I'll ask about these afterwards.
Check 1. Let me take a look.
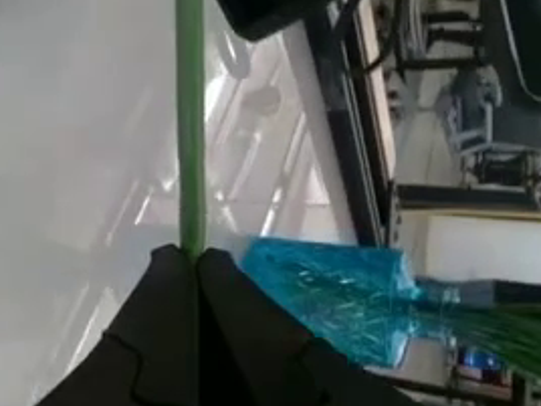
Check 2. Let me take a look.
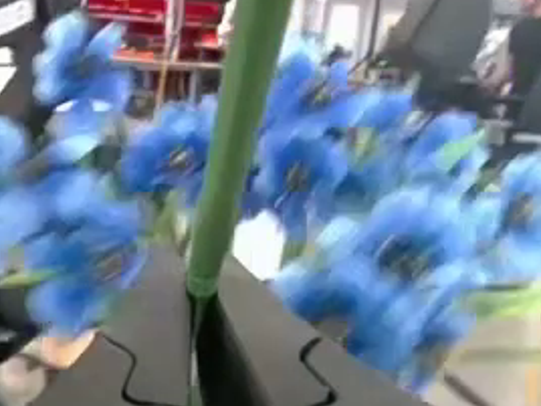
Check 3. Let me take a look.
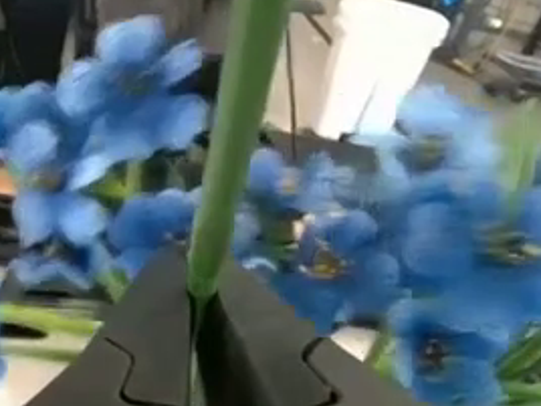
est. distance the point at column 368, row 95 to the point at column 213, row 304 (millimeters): 2796
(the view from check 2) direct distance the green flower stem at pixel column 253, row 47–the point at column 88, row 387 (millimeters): 38
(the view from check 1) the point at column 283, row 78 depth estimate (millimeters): 418
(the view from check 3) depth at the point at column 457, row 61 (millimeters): 4666
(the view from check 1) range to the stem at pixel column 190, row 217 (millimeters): 107
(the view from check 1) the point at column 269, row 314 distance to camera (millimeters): 83
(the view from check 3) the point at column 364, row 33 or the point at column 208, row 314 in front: point at column 208, row 314
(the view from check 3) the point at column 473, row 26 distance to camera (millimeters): 4635
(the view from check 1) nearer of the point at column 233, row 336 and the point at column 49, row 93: point at column 233, row 336
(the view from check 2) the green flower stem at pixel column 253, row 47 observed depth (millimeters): 69
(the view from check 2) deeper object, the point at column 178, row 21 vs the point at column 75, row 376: point at column 178, row 21
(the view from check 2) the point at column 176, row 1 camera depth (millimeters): 4687
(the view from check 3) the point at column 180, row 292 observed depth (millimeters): 87
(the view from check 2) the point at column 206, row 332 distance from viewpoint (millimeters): 89
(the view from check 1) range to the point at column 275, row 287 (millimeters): 375
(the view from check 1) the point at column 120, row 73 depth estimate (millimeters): 242
